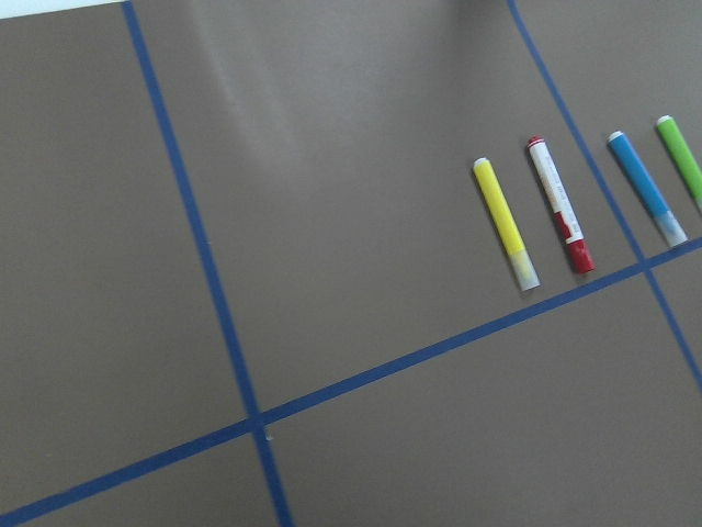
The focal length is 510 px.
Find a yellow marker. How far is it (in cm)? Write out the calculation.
Position in the image: (520, 260)
Edge pixels: (479, 160), (531, 288)
Apparent size = √((531 - 479)² + (288 - 160)²) = 138 px
True size ≈ 13.5 cm
Depth = focal length · true size / apparent size = 510 · 13.5 / 138 = 49.9 cm
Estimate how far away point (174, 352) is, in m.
0.38
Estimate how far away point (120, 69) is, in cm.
42.9
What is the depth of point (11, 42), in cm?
41.0
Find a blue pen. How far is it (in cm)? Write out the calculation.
Position in the image: (620, 143)
Edge pixels: (613, 132), (679, 243)
Apparent size = √((679 - 613)² + (243 - 132)²) = 129 px
True size ≈ 14.1 cm
Depth = focal length · true size / apparent size = 510 · 14.1 / 129 = 55.7 cm
